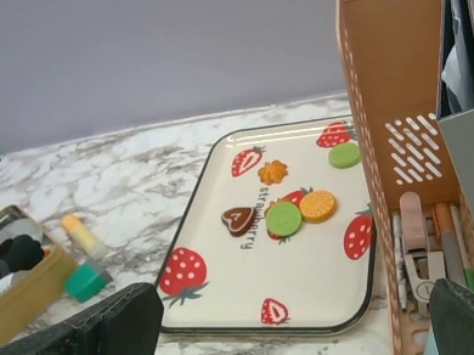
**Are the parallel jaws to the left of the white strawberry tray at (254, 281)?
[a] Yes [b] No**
b

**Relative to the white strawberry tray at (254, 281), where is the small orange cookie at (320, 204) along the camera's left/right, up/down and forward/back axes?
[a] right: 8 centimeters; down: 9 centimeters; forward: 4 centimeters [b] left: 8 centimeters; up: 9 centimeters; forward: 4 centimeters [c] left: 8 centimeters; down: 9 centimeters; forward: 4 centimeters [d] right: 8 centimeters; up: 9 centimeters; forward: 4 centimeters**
d

